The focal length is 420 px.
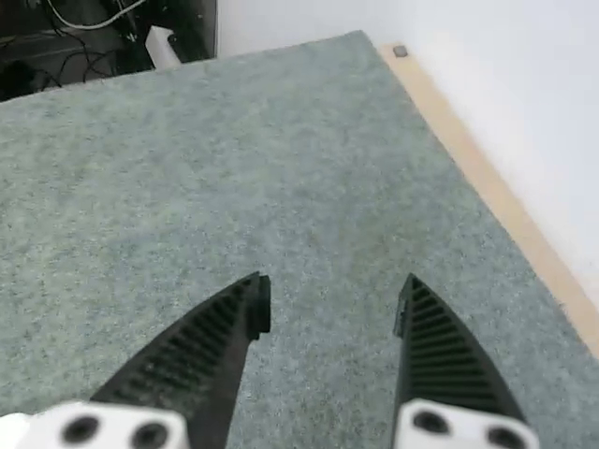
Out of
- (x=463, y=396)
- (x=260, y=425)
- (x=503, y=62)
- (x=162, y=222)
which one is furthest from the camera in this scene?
(x=503, y=62)

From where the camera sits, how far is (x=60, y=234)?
12.49 inches

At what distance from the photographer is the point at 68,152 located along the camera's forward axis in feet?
1.139

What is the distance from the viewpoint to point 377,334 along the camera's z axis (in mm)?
316

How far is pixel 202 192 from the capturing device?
34.7cm

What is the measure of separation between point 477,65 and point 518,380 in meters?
0.288

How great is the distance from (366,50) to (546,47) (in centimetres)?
16.2

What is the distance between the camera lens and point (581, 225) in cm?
37.2

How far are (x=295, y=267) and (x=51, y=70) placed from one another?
1215 millimetres

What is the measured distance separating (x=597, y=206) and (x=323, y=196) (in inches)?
9.00

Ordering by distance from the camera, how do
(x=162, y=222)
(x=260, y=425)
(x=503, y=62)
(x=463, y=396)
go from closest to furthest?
1. (x=463, y=396)
2. (x=260, y=425)
3. (x=162, y=222)
4. (x=503, y=62)

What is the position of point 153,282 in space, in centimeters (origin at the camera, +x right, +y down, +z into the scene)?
(-10.3, 4.6, 31.1)

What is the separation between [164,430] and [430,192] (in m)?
0.339

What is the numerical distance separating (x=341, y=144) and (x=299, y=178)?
54 mm

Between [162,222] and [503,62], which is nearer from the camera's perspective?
[162,222]

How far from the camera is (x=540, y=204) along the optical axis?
1.280 ft

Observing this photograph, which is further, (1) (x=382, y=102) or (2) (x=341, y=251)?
(1) (x=382, y=102)

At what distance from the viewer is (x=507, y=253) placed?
36.0cm

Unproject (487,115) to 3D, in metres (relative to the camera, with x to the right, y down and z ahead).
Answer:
(0.191, -0.103, 0.424)

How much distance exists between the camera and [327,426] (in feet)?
0.939

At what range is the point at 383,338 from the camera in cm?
31.6

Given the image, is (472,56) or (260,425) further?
(472,56)

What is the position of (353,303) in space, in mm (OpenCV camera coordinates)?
(45, 64, 323)
